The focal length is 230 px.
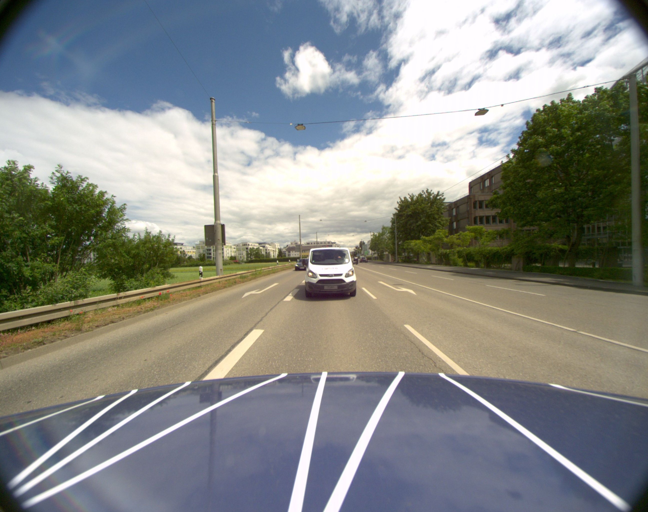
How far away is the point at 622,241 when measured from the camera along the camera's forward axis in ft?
42.5

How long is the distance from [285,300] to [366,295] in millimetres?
3504

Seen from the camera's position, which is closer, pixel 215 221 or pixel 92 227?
pixel 92 227

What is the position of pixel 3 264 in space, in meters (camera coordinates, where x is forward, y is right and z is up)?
(4.23, -5.98, -0.10)

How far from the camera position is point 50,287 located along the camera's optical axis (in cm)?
518

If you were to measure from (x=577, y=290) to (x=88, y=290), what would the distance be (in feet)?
58.0

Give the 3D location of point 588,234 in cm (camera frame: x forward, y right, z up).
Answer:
(3943, 4569, 417)

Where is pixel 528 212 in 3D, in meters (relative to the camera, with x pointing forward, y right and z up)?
(15.83, 14.14, 3.19)

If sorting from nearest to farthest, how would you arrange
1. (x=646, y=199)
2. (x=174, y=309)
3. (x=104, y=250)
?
(x=104, y=250) → (x=174, y=309) → (x=646, y=199)

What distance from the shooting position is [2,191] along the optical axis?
4.09 metres

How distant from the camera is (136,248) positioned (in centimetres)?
732

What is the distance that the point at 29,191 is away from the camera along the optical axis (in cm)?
453

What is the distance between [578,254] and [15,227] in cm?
3254

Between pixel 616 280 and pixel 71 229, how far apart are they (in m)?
25.3

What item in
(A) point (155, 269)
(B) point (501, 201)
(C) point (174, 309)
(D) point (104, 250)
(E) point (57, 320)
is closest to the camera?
(E) point (57, 320)

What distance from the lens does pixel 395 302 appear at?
329 inches

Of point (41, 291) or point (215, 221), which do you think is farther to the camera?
point (215, 221)

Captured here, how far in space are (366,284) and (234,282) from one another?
768 cm

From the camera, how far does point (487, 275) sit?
653 inches

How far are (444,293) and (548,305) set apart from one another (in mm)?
3318

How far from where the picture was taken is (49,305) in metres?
4.75

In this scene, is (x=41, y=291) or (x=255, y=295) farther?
(x=255, y=295)

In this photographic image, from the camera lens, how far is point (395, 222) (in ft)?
178
